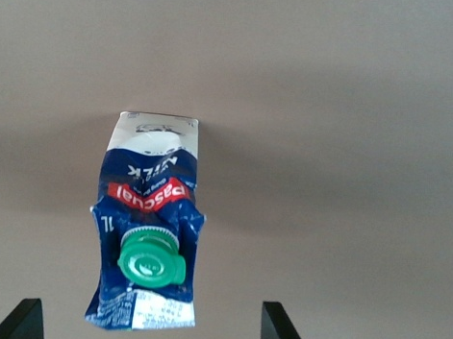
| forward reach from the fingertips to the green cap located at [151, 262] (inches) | 1.2 |
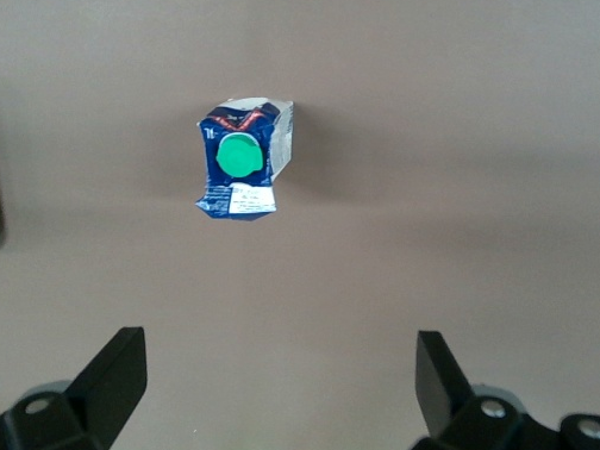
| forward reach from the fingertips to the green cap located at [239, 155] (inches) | 7.6 |
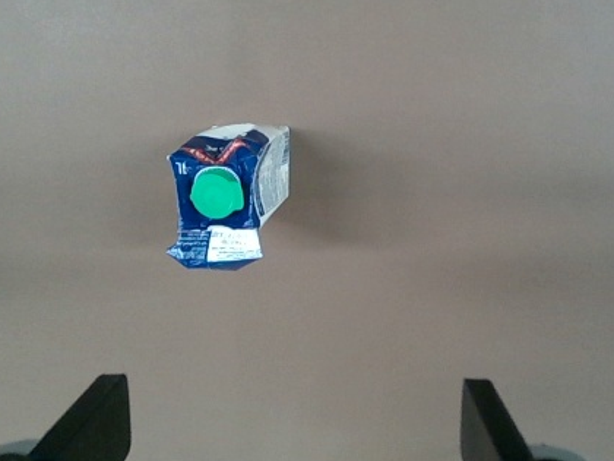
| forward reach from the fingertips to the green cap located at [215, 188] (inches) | 8.2 |
